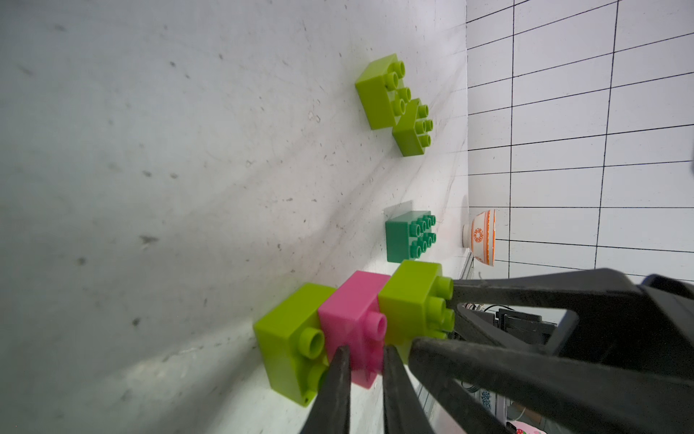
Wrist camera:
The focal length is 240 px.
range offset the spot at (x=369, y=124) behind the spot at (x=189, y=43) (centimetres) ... 9.6
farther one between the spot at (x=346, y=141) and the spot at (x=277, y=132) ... spot at (x=346, y=141)
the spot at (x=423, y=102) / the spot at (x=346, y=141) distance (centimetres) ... 17.6
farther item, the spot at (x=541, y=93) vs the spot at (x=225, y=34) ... spot at (x=541, y=93)
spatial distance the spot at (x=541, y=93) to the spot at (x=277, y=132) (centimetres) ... 63.8
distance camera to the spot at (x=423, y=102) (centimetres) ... 27.7
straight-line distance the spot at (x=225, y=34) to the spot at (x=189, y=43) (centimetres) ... 1.4
